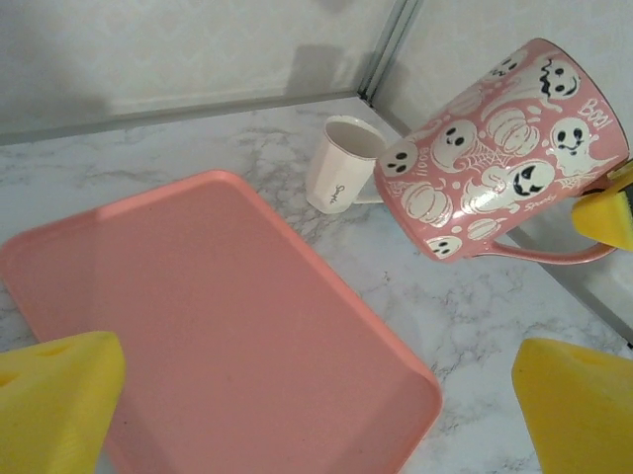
Between the spot at x=28, y=237 and the spot at x=81, y=434, what's closest to the camera? the spot at x=81, y=434
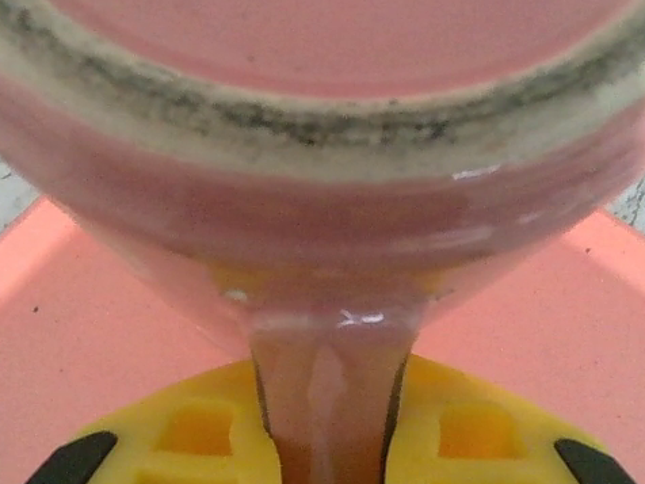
Between the spot at x=159, y=355 and the spot at x=221, y=410, what's closest to the camera? the spot at x=221, y=410
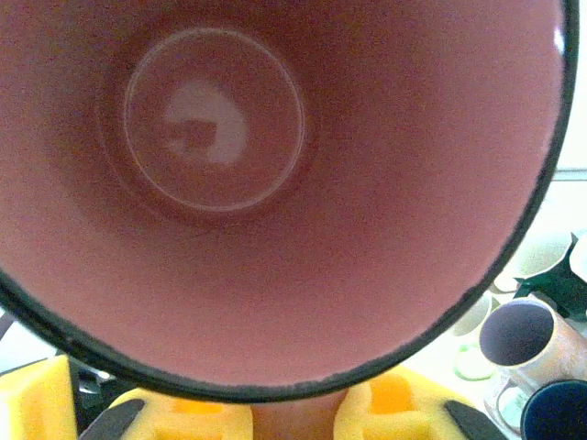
Between the spot at x=299, y=122 and the spot at x=367, y=280, what's closest to the camera? the spot at x=367, y=280
